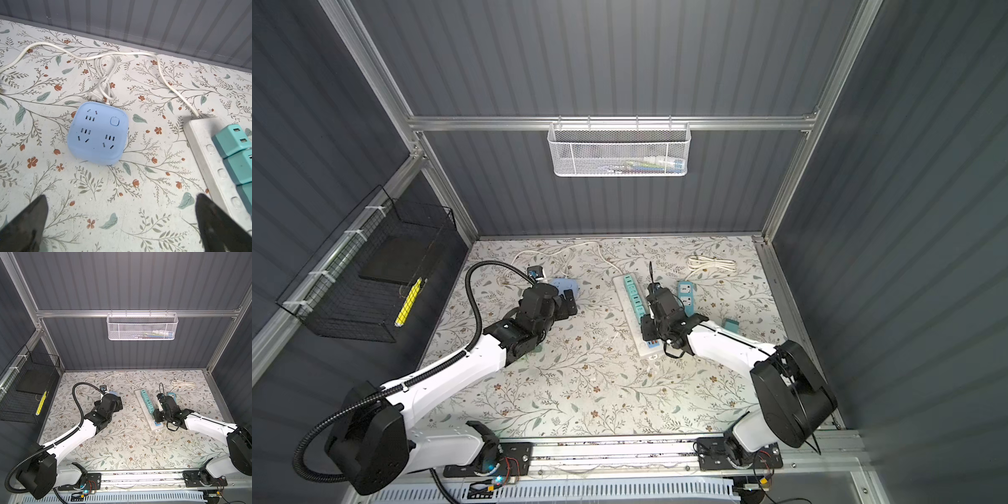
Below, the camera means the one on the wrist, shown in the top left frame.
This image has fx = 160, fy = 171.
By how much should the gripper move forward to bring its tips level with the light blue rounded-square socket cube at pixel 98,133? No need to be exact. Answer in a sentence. Along the gripper's pointing direction, the light blue rounded-square socket cube at pixel 98,133 lies ahead of the fingertips by 16 centimeters.
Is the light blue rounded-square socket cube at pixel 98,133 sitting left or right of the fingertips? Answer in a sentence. To grasp the light blue rounded-square socket cube at pixel 98,133, the jaws have to slide left.
